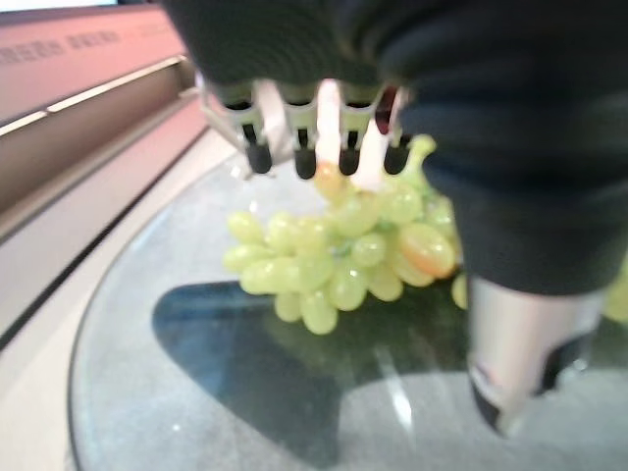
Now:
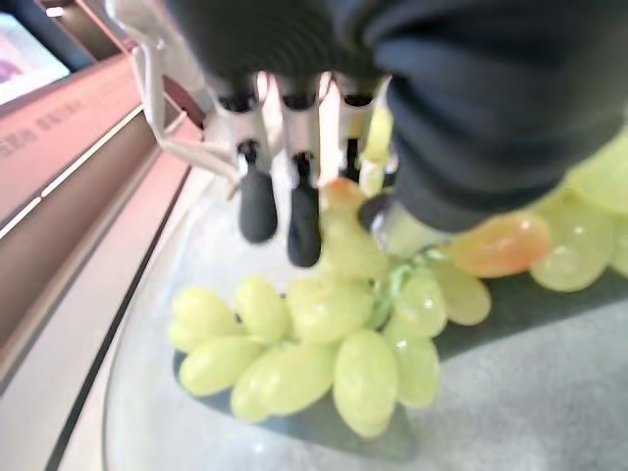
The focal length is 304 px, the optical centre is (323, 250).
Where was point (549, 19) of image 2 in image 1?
on the gripper
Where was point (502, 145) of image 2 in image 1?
on the gripper
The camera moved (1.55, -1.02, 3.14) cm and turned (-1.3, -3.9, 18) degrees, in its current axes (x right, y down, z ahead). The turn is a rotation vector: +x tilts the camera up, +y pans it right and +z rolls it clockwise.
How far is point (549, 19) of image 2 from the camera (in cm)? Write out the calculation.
Match in image 1: it moves with the camera, so can't triangulate
Depth ~ 3.8 cm
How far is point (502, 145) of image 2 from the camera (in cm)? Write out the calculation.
Match in image 1: it moves with the camera, so can't triangulate
Depth ~ 5.0 cm
